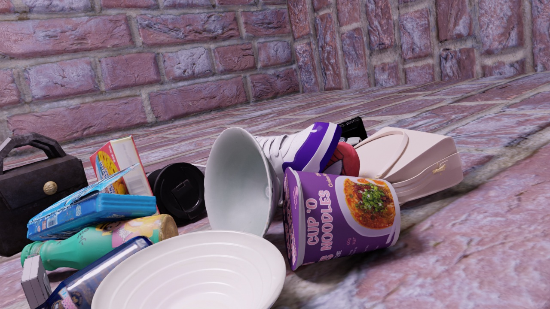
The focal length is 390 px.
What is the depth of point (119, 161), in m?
0.668
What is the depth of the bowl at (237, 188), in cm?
53.2
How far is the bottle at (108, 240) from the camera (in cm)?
55.3
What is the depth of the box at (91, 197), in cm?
62.2
